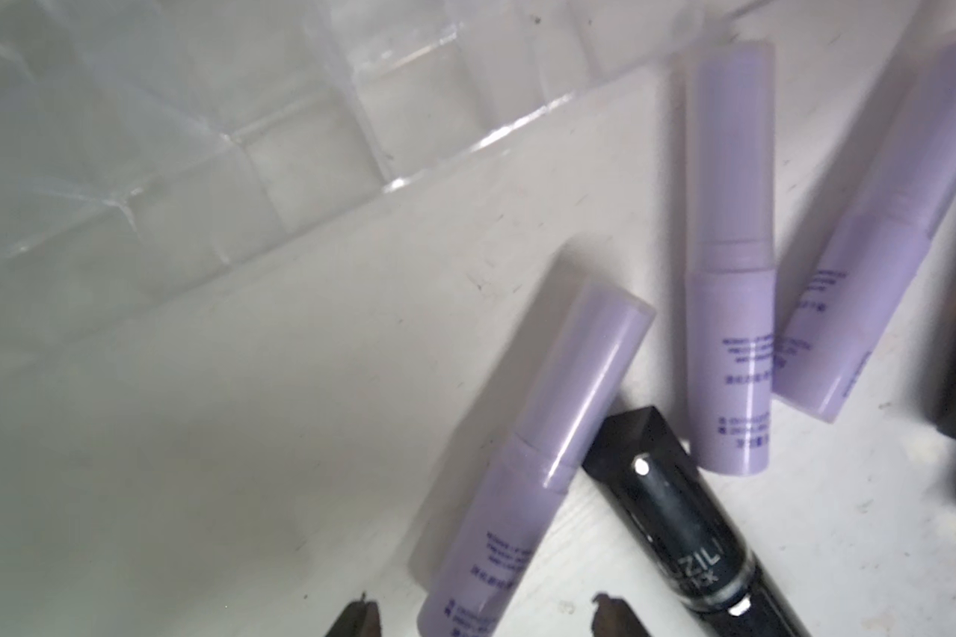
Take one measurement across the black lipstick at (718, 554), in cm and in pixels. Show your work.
Actual size ≈ 1.9 cm
Edges: (672, 588), (743, 536)
Apparent size = sqrt((743 - 672)^2 + (588 - 536)^2) = 88 px
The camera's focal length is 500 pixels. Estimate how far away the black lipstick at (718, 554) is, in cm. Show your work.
Depth = focal length * actual size / apparent size = 500 * 1.9 / 88 = 10.8 cm
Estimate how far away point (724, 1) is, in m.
0.10
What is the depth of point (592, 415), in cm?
10.5
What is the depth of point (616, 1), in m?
0.10
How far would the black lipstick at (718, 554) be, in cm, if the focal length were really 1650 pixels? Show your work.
Depth = focal length * actual size / apparent size = 1650 * 1.9 / 88 = 35.6 cm
